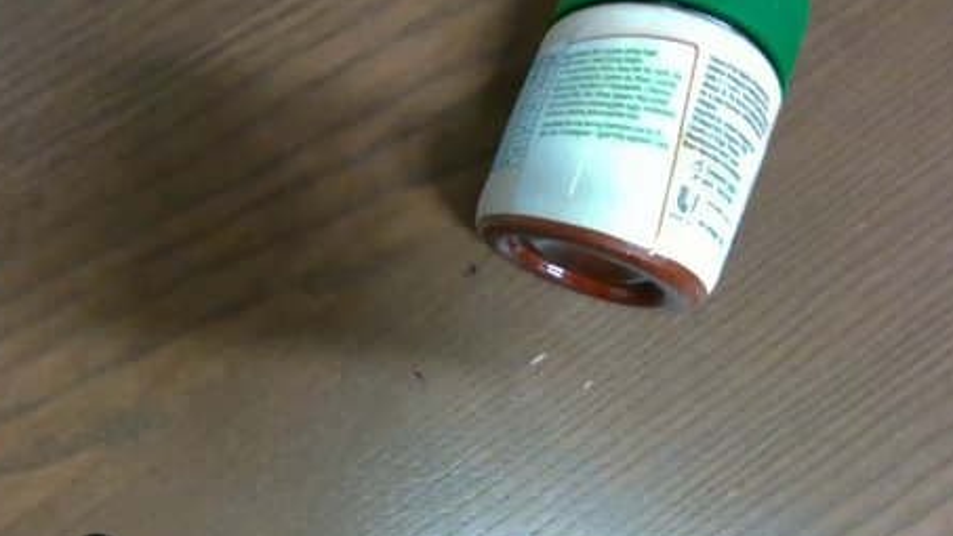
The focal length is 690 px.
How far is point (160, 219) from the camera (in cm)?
21.5
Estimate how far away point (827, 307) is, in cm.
22.4
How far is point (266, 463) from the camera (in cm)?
21.2
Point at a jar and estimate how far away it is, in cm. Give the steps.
Position in the image: (634, 139)
Opposite edges: (531, 71), (762, 155)
Size in the image = √((762 - 531)² + (155 - 71)²) = 246 px
Real size ≈ 5.9 cm
Depth = focal length × real size / size in the image = 690 × 5.9 / 246 = 16.5 cm
